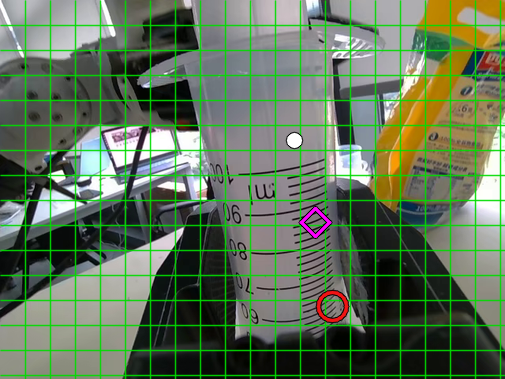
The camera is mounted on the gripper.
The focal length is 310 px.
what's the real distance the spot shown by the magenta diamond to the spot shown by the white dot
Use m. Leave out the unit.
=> 0.021
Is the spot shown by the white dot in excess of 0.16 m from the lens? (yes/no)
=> No
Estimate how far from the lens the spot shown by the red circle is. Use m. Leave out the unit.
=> 0.085
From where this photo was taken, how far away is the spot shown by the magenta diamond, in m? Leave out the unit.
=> 0.075
